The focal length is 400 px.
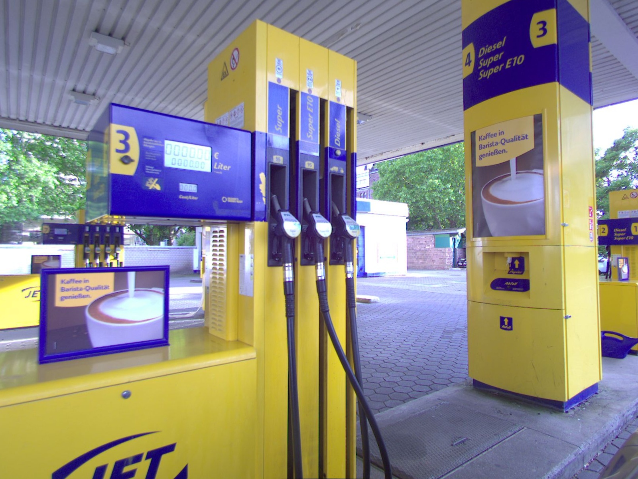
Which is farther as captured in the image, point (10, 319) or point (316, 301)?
point (316, 301)

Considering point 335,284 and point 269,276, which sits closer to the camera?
point 335,284

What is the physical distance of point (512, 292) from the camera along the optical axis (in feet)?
50.2

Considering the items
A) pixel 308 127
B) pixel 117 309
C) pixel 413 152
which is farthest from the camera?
pixel 413 152

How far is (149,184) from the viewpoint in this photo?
1396 mm

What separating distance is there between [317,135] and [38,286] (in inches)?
273

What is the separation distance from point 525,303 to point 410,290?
178 inches

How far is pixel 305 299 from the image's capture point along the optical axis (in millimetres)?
10750

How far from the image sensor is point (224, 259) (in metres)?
8.55

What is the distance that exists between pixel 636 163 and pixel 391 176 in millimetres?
19897

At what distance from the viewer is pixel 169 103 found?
128cm

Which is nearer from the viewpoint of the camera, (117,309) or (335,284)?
(117,309)

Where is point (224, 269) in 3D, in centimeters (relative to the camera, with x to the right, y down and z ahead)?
(-201, 62, 854)

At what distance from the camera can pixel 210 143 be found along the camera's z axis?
55.6 inches

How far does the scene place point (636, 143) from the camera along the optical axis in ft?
74.4

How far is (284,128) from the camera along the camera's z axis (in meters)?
1.84

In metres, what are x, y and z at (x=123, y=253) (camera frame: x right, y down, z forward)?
(-3.70, 0.26, 7.59)

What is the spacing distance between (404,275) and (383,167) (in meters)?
19.2

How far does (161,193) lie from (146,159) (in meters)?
0.24

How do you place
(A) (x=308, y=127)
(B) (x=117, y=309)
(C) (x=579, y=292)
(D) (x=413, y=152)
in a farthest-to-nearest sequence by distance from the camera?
(C) (x=579, y=292) → (D) (x=413, y=152) → (B) (x=117, y=309) → (A) (x=308, y=127)

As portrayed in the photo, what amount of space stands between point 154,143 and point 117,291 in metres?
7.68

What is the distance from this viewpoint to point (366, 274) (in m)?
23.5

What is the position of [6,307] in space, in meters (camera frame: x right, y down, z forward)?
(-5.06, 1.06, 6.56)
